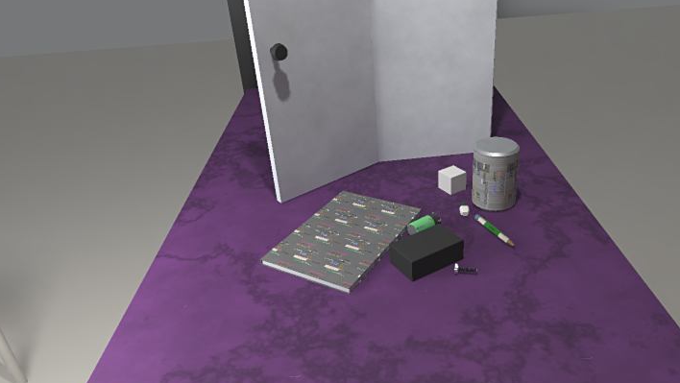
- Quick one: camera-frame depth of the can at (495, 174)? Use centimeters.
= 86.7
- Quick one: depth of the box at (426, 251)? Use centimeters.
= 76.1
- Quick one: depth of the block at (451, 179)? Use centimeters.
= 95.4
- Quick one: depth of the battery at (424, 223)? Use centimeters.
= 85.0
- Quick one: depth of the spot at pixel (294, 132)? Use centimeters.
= 95.7
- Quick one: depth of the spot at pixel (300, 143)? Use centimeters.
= 97.2
